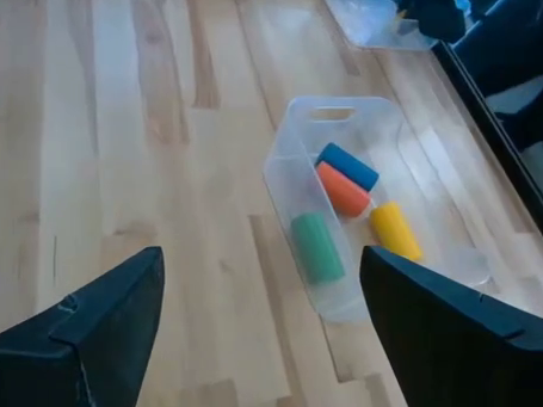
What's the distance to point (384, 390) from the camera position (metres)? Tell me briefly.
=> 0.338 m, roughly.
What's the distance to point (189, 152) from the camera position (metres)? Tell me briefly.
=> 0.373 m, roughly.
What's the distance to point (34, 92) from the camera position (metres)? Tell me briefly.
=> 0.336 m, roughly.
